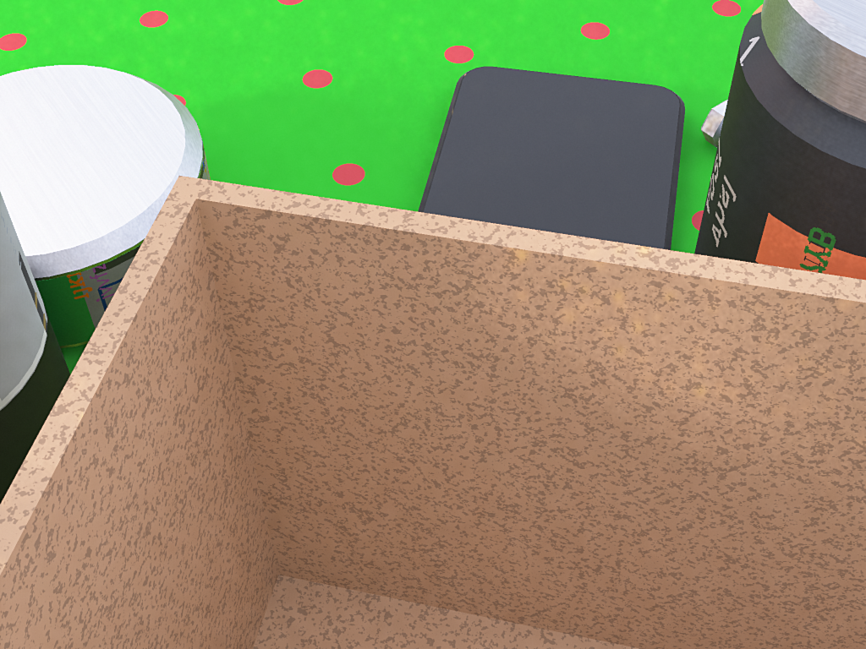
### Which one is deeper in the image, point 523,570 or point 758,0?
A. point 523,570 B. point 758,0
B. point 758,0

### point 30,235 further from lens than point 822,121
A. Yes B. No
A. Yes

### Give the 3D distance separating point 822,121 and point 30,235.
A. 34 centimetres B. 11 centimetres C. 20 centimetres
C. 20 centimetres

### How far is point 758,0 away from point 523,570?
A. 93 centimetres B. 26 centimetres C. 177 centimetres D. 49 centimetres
B. 26 centimetres

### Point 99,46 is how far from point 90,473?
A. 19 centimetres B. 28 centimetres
B. 28 centimetres

